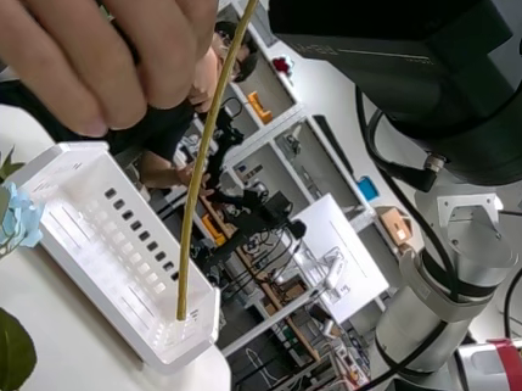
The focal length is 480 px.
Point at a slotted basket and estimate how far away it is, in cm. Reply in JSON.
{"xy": [91, 221], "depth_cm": 89.3}
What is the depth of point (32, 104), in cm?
137.6
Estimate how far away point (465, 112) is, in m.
0.206
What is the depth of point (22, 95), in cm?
136.7
